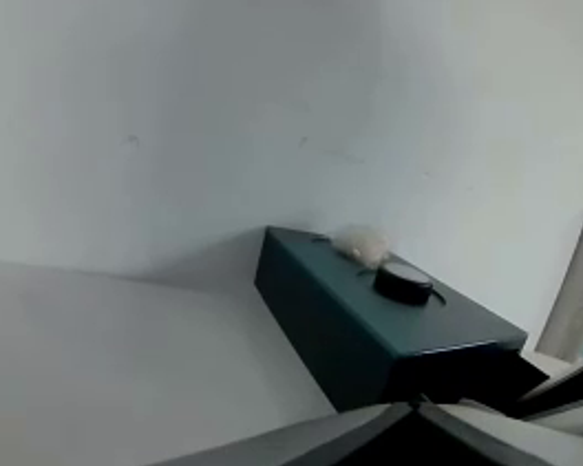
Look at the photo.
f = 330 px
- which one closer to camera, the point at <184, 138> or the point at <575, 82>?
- The point at <184, 138>, by the look of it.
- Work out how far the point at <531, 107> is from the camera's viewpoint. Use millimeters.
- Approximately 466 mm.
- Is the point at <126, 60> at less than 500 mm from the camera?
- yes
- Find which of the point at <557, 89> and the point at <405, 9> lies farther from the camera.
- The point at <557, 89> is the farther one.
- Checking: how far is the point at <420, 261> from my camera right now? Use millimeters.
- I'd estimate 469 mm.
